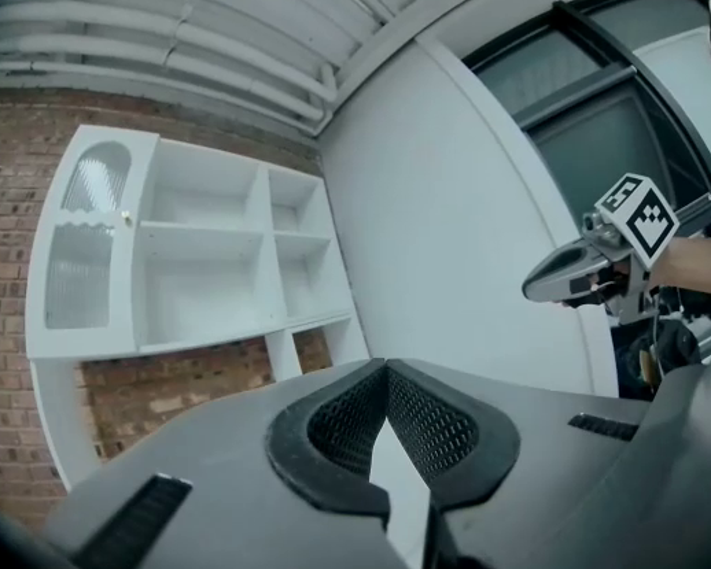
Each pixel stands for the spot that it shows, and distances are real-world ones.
[INFO] point x=291, y=174 ↔ point x=202, y=383 distance: 91.2 cm
[INFO] Euclidean point x=397, y=237–point x=282, y=178: 62.4 cm
[INFO] 3D distance between point x=504, y=189 and point x=459, y=324: 60.4 cm
[INFO] depth reading for point x=504, y=189: 64.6 cm
[INFO] point x=397, y=237 to point x=459, y=324 depth separation: 17.4 cm
[INFO] estimated depth of point x=282, y=178: 83.5 cm
[INFO] depth at point x=202, y=383: 67.0 cm
